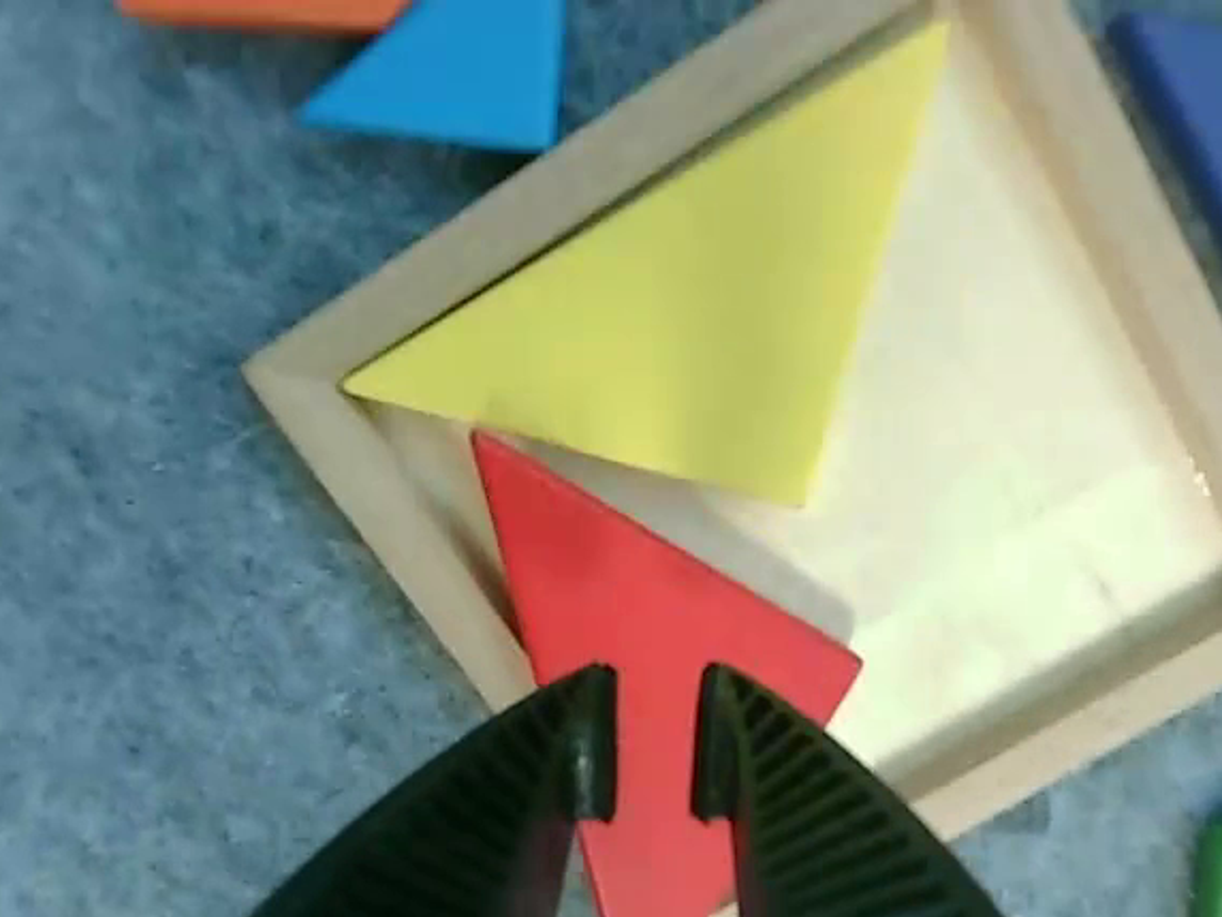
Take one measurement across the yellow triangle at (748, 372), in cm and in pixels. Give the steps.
Real size ≈ 4.6 cm
Opposite edges: (637, 196), (814, 476)
Size in pixels = sqrt((814 - 637)^2 + (476 - 196)^2) = 331 px
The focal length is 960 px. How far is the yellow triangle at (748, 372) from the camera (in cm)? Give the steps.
Distance = focal length * real size / size in pixels = 960 * 4.6 / 331 = 13.3 cm
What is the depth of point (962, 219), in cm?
14.0
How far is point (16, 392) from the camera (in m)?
0.143
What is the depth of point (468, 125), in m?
0.128
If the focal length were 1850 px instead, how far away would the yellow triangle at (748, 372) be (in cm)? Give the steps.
Distance = focal length * real size / size in pixels = 1850 * 4.6 / 331 = 25.7 cm
